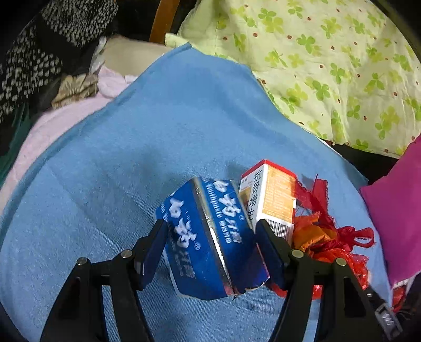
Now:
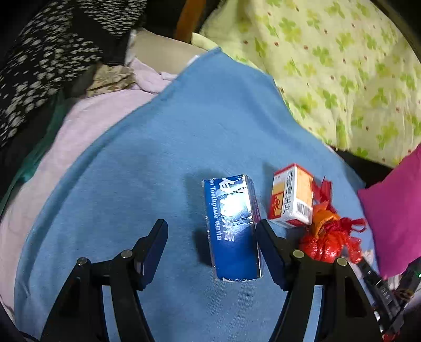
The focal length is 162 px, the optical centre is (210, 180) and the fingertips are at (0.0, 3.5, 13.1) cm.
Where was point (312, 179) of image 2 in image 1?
[296, 179]
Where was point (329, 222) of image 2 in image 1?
[317, 244]
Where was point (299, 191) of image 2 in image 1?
[268, 200]
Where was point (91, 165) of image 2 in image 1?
[39, 177]
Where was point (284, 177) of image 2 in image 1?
[251, 181]
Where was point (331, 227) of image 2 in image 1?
[325, 245]
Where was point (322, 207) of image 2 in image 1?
[310, 220]
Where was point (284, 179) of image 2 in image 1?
[251, 183]
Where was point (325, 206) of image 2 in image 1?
[317, 217]
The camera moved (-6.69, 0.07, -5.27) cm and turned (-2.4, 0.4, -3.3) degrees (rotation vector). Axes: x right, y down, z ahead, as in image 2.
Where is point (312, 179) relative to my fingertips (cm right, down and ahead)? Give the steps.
Match in image 1: (296, 179)
Lens distortion: too large to triangulate
Estimated depth ~ 21.4 cm
Right of the camera ~ 15.8 cm
Down from the camera ~ -0.3 cm
From the fingertips = (right, down, depth) - fingertips = (15.8, -0.3, 21.4) - (0.0, 3.5, 13.1) = (15.8, -3.8, 8.3) cm
Between the fingers? no
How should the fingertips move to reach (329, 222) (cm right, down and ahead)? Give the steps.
Match in image 1: (317, 244)
Lens distortion: too large to triangulate
Estimated depth ~ 18.8 cm
Right of the camera ~ 17.7 cm
Down from the camera ~ 6.3 cm
From the fingertips = (right, down, depth) - fingertips = (17.7, 6.3, 18.8) - (0.0, 3.5, 13.1) = (17.7, 2.8, 5.7) cm
Between the fingers? no
